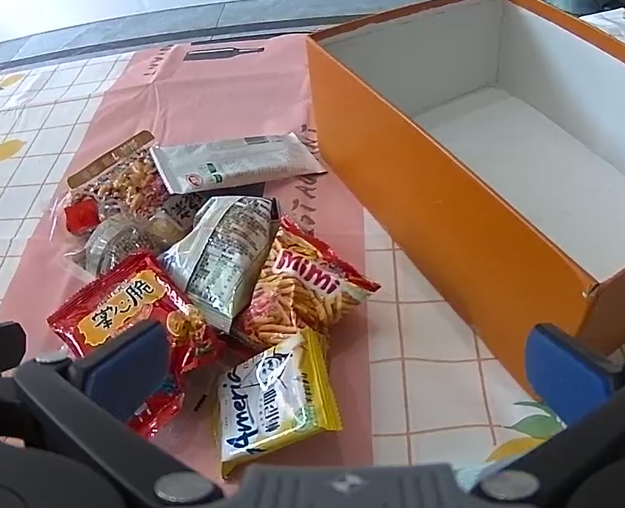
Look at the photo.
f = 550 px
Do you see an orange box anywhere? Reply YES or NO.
YES.
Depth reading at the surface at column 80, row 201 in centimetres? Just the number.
42.8
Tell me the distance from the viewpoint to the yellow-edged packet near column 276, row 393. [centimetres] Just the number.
30.0
